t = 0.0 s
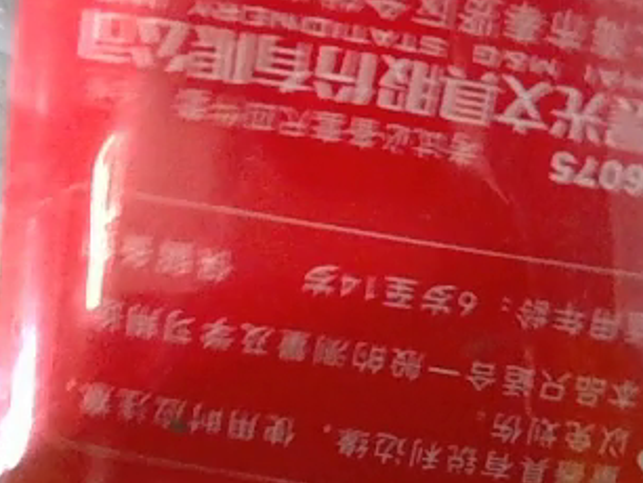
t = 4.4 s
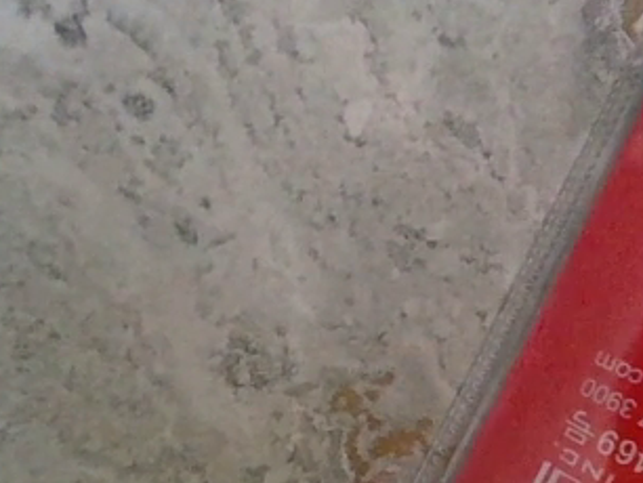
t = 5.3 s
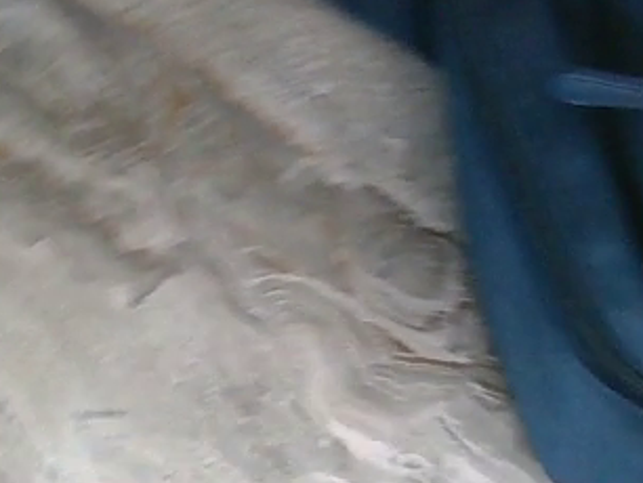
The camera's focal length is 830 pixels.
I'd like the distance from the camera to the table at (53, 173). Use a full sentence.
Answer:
Along the camera's viewing axis, the table at (53, 173) is 20.9 cm out.
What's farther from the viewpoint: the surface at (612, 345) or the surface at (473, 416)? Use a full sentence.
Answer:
Of the surface at (612, 345) and the surface at (473, 416), the one sitting further away is the surface at (473, 416).
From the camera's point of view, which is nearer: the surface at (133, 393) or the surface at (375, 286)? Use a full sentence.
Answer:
Weighing the surface at (133, 393) against the surface at (375, 286) for camera distance, the nearer is the surface at (133, 393).
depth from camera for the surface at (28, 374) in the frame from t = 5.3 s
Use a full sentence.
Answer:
The z-distance from the camera to the surface at (28, 374) in the frame from t = 5.3 s is 20.4 cm.
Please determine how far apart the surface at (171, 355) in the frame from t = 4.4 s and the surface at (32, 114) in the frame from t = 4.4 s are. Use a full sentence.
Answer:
The distance from the surface at (171, 355) in the frame from t = 4.4 s to the surface at (32, 114) in the frame from t = 4.4 s is 2.6 cm.
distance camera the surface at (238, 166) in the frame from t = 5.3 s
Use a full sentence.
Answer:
Seen from the camera, the surface at (238, 166) in the frame from t = 5.3 s lies at a depth of 23.7 cm.
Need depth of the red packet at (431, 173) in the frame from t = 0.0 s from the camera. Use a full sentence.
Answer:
The red packet at (431, 173) in the frame from t = 0.0 s lies at roughly 7.7 cm from the camera.
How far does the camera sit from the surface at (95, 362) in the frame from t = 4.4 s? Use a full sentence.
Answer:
The z-distance from the camera to the surface at (95, 362) in the frame from t = 4.4 s is 7.5 cm.
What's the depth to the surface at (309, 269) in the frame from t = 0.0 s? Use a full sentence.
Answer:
The z-distance from the camera to the surface at (309, 269) in the frame from t = 0.0 s is 7.8 cm.
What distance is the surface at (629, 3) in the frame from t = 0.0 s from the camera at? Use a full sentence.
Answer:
The distance between the camera and the surface at (629, 3) in the frame from t = 0.0 s comes out to 7.6 cm.
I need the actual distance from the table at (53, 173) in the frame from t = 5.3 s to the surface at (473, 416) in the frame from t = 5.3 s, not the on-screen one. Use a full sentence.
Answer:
In the real scene, the table at (53, 173) in the frame from t = 5.3 s and the surface at (473, 416) in the frame from t = 5.3 s are separated by 16.0 cm, point to point.
